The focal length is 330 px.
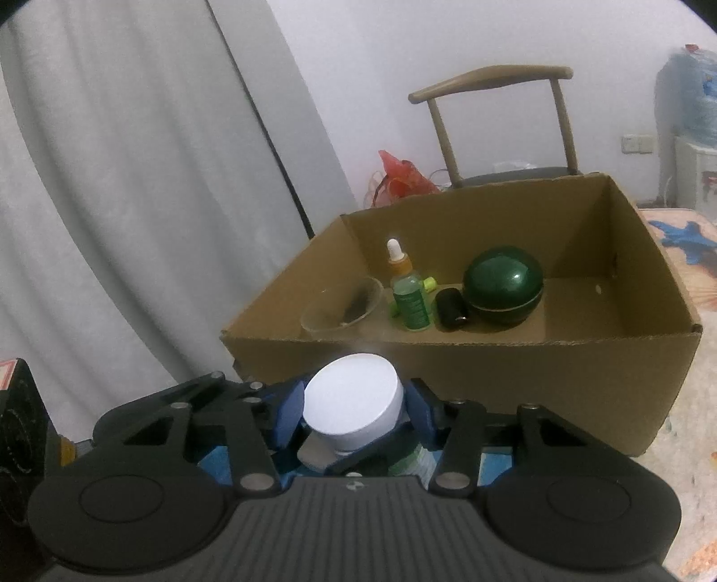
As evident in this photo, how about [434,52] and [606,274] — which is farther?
[434,52]

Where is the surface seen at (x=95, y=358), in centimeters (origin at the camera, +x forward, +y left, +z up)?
(73.7, 74.0, -15.2)

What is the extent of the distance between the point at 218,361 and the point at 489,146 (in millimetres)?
1485

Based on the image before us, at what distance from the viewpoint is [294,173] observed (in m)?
1.29

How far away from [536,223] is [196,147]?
3.713ft

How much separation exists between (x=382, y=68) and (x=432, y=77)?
0.825 feet

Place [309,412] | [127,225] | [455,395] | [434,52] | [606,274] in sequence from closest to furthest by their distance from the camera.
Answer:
[309,412], [455,395], [606,274], [127,225], [434,52]

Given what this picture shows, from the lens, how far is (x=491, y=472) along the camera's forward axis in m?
0.18

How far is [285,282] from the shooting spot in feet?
1.00

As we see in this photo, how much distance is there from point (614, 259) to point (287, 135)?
1.23 meters

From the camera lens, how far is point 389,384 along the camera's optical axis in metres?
0.13

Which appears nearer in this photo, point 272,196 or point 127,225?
point 127,225

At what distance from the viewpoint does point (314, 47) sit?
100.4 centimetres

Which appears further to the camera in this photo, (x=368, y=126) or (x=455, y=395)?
(x=368, y=126)

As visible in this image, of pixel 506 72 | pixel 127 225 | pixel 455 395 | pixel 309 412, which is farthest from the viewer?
pixel 127 225

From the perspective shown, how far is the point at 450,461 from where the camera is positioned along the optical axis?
0.06 m

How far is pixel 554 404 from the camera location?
0.468 ft

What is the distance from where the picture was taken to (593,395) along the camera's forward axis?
0.421 feet

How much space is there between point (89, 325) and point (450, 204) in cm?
93.8

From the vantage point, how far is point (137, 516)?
39 millimetres

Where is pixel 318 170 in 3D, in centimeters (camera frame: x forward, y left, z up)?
(122.6, 14.0, 52.3)

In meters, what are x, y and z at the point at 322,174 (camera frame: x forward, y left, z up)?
(1.229, 0.124, 0.508)

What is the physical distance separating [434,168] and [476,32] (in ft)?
2.48
